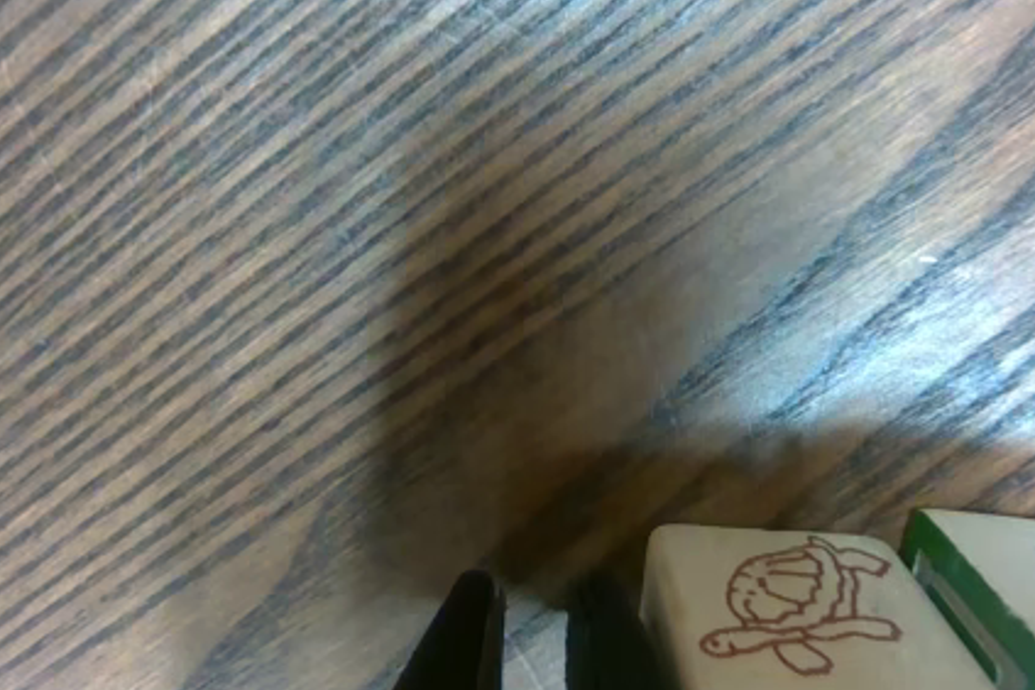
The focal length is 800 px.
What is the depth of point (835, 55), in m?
0.082
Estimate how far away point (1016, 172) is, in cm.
8.5
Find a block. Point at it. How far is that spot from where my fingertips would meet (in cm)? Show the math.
Where the fingertips would meet: pixel (519, 612), depth ≈ 9.5 cm
Block: pixel (830, 681), depth ≈ 7.1 cm
Ahead = object depth - fingertip depth = 7.1 - 9.5 = -2.4 cm
Right of the fingertips ≈ 2.8 cm
Down from the fingertips ≈ -0.2 cm
Total distance = √(ahead² + right² + down²) = √((-2.4)² + 2.8² + (-0.2)²) = 3.7 cm
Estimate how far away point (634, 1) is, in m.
0.082
